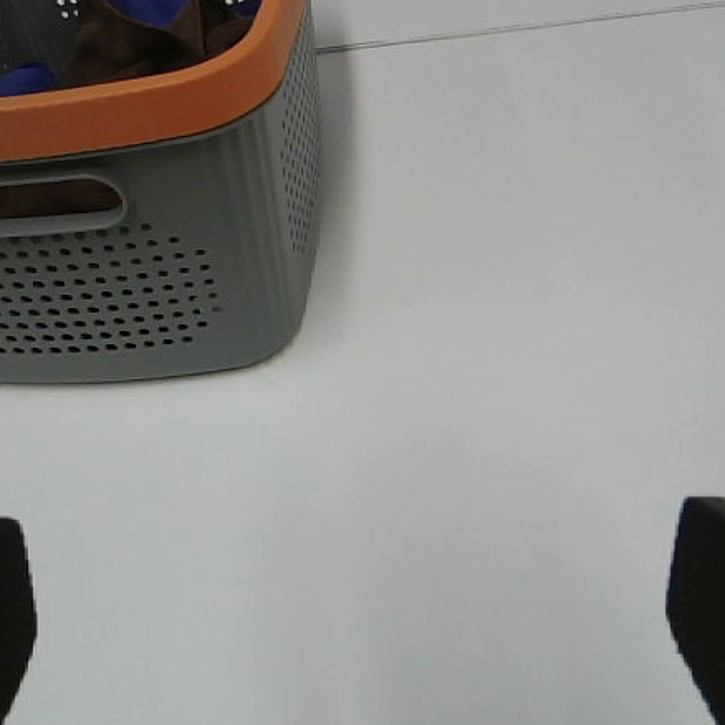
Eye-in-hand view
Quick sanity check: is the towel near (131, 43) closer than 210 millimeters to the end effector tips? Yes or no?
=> No
